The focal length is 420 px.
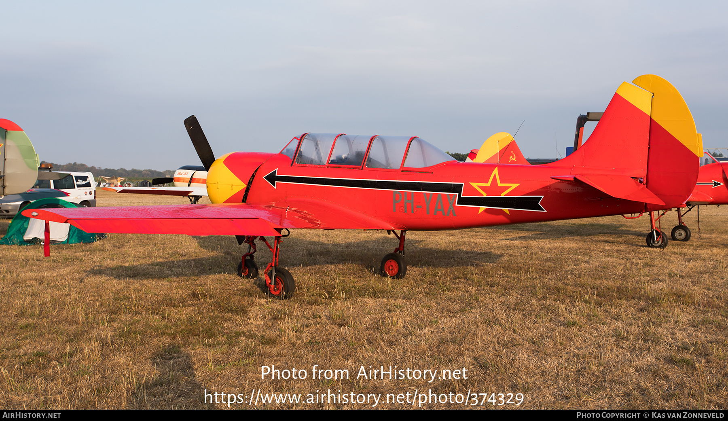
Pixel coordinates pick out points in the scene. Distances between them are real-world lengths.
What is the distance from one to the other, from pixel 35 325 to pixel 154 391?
2.60 metres

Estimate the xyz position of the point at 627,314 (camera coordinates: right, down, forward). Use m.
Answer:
(3.32, 1.31, 5.32)

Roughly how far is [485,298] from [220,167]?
529cm

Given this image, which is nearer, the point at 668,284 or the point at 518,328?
the point at 518,328

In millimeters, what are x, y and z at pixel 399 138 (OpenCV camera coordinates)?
(608, -1243, 7250)

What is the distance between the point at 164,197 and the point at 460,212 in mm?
29020

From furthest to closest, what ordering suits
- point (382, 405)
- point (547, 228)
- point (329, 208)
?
point (547, 228) > point (329, 208) > point (382, 405)

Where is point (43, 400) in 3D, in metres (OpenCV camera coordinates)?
(-2.49, 1.47, 3.28)

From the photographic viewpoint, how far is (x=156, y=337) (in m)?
4.61

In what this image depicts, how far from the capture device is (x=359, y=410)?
321cm

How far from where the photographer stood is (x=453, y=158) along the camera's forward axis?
7551 mm

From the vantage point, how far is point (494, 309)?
18.3ft

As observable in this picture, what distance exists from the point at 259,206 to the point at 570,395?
18.2ft

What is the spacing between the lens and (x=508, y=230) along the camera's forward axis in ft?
49.7

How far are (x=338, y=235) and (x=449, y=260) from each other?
4.63 meters

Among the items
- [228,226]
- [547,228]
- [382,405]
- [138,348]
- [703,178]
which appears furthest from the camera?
[547,228]

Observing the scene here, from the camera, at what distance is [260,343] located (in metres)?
4.44

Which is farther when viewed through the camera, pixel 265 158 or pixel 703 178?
pixel 703 178

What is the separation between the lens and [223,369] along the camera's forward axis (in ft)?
12.6

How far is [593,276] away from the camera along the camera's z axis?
742 centimetres

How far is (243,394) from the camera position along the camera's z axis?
135 inches

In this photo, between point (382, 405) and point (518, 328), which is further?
point (518, 328)

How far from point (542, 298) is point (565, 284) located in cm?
108
